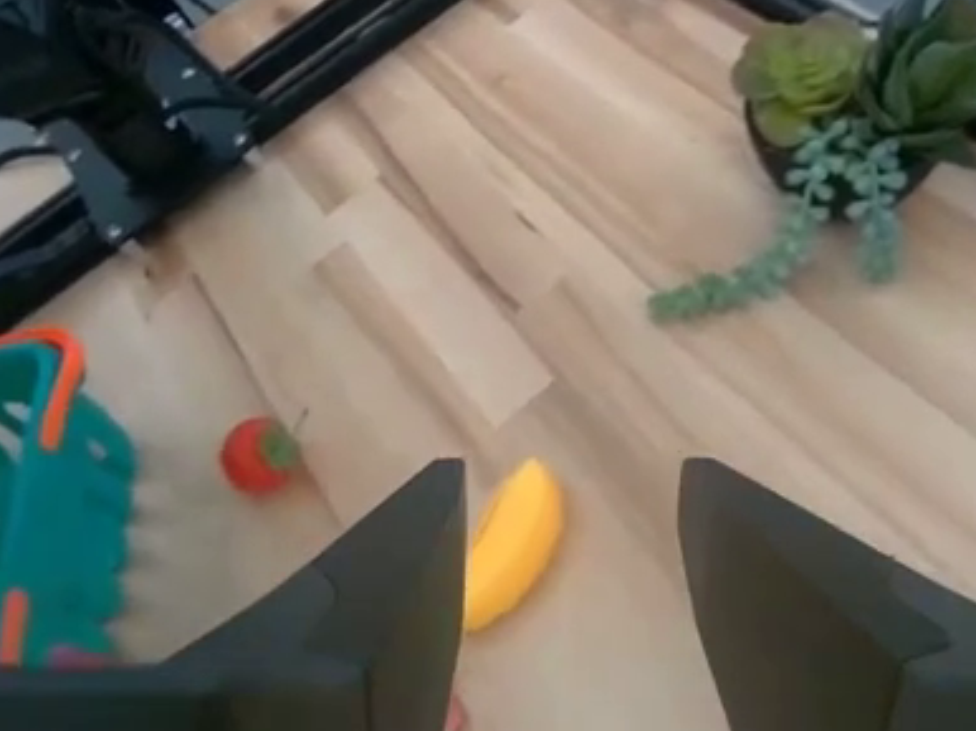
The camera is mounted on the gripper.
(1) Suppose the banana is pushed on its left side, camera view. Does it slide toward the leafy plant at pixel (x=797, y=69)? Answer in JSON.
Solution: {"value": "yes"}
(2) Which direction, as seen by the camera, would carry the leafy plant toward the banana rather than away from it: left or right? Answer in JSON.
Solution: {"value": "left"}
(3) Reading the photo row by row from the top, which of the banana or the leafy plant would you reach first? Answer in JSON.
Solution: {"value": "the leafy plant"}
